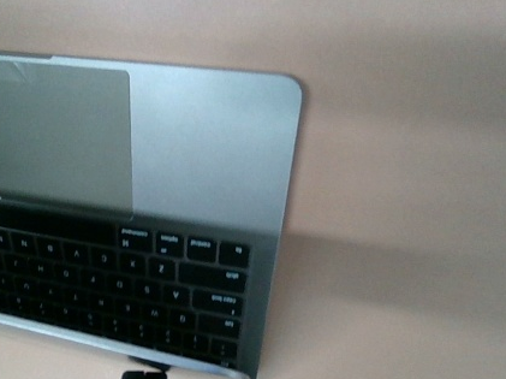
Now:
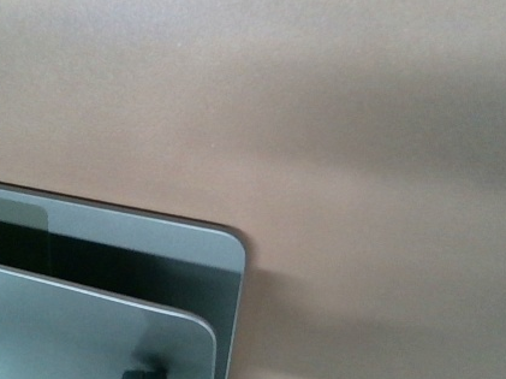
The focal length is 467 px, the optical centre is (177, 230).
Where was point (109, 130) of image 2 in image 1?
out of view
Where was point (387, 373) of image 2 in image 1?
[420, 195]
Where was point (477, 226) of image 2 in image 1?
[497, 49]
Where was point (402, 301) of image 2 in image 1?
[433, 126]
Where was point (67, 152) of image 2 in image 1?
[147, 19]
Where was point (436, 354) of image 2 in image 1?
[461, 171]
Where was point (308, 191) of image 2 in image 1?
[356, 34]
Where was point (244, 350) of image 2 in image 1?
[298, 189]
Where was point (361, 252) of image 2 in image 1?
[399, 84]
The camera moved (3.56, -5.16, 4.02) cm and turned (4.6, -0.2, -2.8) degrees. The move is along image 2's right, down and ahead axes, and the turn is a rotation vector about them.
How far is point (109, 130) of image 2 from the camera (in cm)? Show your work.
Same point in image 1: out of view, so can't triangulate
Estimated depth ≈ 18.0 cm
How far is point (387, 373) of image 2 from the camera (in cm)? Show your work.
Same point in image 1: (420, 195)
Lens distortion: small
With the camera's turn undone = (420, 195) rotated by (-4.6, 0.2, 2.8) degrees = (422, 244)
Disparity in y = 244 - 373 = -129 px
Pixels from centre = 244 - 230 = 14 px
Depth = (focal length * move down - pixels from centre * move ahead) / disparity = (467 * (-5.16) - 14 * 4.02) / (-129) = (-2409.72 - 56.28) / (-129) = -2466 / (-129) = 19.1 cm
